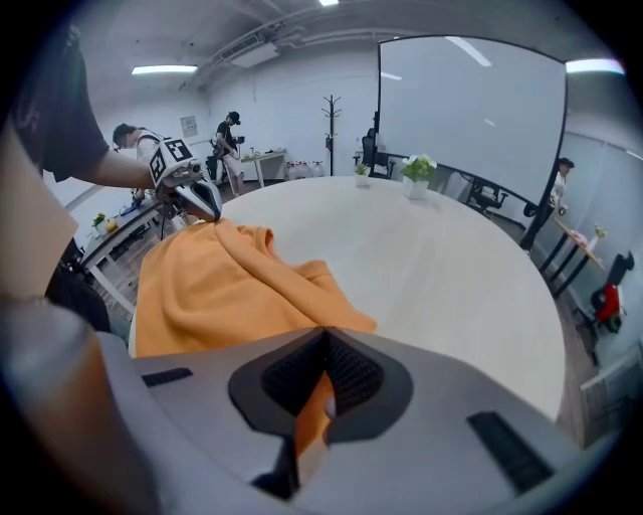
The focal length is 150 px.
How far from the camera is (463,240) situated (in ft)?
0.94

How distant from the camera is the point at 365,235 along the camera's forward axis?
11.63 inches

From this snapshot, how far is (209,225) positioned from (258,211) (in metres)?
0.18

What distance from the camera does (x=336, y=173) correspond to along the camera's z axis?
9.563 feet

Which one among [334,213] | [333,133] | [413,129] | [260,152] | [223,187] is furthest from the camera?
[223,187]

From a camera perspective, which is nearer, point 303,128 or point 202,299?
point 202,299

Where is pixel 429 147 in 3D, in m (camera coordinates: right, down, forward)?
(0.677, -0.707, 0.757)

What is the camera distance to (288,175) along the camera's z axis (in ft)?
9.69

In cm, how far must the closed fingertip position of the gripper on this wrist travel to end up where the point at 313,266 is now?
10.1

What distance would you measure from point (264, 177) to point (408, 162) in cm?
408.8

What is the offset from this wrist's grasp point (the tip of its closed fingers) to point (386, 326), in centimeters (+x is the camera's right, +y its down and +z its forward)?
(7.5, 2.9, 5.0)

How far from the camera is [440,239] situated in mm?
287

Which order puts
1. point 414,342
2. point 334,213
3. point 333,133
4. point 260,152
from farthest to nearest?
point 260,152, point 333,133, point 334,213, point 414,342

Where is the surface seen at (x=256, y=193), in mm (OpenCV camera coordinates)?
(-280, -245, 551)

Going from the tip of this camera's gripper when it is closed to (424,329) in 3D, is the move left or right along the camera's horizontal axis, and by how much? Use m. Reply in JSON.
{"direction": "right", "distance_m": 0.122}

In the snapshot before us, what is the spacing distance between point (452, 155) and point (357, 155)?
6.946 feet

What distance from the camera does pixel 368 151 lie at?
7.385 ft

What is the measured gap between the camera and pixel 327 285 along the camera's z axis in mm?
180

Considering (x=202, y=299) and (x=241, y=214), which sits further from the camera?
(x=241, y=214)

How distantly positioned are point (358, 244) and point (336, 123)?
10.406 feet

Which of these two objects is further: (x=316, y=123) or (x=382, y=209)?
(x=316, y=123)

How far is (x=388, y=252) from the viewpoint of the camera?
10.01 inches

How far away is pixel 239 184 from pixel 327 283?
3.14 meters

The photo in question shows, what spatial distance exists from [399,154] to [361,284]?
1171 millimetres

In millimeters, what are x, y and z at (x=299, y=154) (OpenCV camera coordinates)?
(-584, -2191, 2927)

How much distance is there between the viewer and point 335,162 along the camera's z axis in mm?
2773

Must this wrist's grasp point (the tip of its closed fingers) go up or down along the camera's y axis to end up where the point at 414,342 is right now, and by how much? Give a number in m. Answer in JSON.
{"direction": "down", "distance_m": 0.043}
